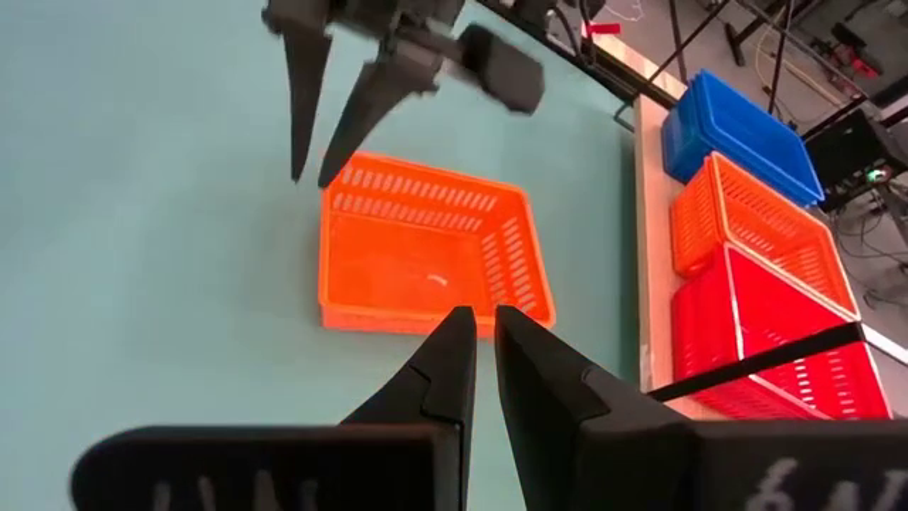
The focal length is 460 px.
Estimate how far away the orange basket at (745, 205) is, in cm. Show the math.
Actual size: about 15.4 cm
Edge pixels: (671, 208), (834, 246)
Apparent size = sqrt((834 - 671)^2 + (246 - 208)^2) = 167 px
Depth = focal length * actual size / apparent size = 460 * 15.4 / 167 = 42.4 cm
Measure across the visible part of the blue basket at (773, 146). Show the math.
Actual size: about 16.5 cm
Edge pixels: (671, 110), (806, 205)
Apparent size = sqrt((806 - 671)^2 + (205 - 110)^2) = 165 px
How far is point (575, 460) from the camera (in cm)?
5.8
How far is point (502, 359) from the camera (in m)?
0.092
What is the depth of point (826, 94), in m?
4.060
